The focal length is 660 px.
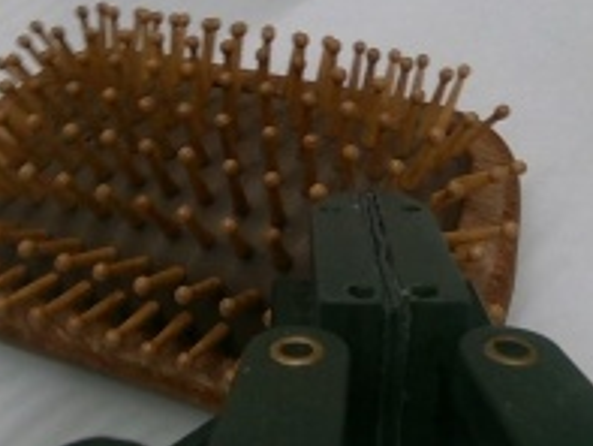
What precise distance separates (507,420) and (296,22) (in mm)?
159

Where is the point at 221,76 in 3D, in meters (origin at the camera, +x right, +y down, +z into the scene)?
(-0.018, -0.036, 0.159)

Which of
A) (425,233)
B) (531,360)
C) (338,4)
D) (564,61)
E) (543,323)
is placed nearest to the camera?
(531,360)

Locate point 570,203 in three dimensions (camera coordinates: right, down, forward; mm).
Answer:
(65, -5, 155)

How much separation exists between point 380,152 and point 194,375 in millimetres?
69

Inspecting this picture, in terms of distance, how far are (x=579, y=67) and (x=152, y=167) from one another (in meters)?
0.119

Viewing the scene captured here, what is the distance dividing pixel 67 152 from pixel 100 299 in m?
0.041

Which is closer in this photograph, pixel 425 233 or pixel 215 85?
pixel 425 233

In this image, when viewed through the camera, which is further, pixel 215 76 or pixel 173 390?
pixel 215 76

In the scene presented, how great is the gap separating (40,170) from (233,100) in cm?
4.7

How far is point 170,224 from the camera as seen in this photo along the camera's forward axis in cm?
13.2

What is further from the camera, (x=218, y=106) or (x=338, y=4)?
(x=338, y=4)

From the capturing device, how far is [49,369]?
143 millimetres

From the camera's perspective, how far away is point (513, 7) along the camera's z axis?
0.193 meters

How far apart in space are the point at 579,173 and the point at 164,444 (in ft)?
0.376

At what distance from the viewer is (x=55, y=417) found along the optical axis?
0.138m

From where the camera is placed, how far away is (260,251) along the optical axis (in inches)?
5.04

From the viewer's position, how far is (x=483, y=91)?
0.176 meters

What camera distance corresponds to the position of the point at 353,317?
79mm

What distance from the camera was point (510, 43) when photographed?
18.6 cm

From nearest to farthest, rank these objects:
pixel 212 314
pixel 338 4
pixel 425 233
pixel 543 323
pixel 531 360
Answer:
pixel 531 360, pixel 425 233, pixel 212 314, pixel 543 323, pixel 338 4

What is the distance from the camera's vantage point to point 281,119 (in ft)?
0.518

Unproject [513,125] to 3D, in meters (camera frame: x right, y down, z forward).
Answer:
(0.056, -0.026, 0.169)
